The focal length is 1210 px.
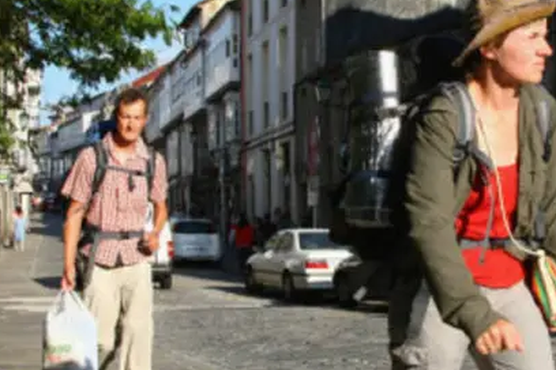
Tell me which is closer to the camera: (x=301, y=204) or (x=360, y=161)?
(x=360, y=161)

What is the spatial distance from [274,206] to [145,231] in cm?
4124

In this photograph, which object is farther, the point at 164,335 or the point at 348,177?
the point at 164,335

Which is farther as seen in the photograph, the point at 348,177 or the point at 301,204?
the point at 301,204

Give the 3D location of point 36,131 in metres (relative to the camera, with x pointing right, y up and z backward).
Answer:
(-3.03, 0.67, -15.53)

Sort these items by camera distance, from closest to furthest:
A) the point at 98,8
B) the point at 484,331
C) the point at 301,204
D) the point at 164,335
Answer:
1. the point at 484,331
2. the point at 98,8
3. the point at 164,335
4. the point at 301,204

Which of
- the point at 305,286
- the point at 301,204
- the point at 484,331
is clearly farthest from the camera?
the point at 301,204

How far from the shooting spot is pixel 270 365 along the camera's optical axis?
11293 millimetres

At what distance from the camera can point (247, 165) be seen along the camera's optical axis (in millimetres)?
53095

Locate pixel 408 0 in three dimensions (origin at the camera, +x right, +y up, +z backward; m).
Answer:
(3.98, 5.64, -37.09)

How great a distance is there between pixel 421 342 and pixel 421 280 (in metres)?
0.18

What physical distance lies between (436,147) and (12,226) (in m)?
49.0

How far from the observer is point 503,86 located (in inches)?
140

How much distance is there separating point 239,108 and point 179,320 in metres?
39.0

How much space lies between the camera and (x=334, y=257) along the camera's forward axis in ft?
72.0

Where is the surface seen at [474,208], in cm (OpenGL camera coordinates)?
(57, -7, -351)

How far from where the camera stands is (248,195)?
52.9 m

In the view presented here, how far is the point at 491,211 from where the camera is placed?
3.48 metres

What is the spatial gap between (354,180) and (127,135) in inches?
129

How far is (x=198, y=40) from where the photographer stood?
220 feet

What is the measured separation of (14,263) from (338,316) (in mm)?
21590

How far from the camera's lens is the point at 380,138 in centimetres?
401

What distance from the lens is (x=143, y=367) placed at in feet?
21.7
